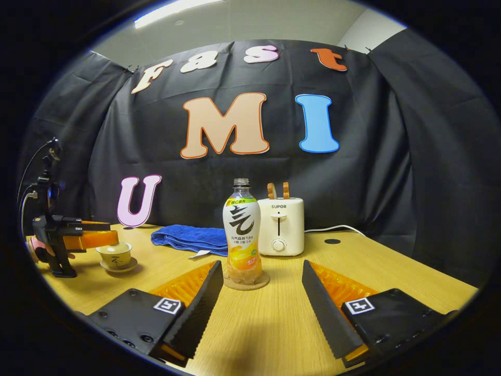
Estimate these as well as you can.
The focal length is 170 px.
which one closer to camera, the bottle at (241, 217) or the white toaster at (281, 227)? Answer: the bottle
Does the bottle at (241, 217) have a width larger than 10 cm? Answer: no
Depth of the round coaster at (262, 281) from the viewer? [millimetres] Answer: 273 mm
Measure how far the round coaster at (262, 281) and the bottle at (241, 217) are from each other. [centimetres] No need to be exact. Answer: 15 cm
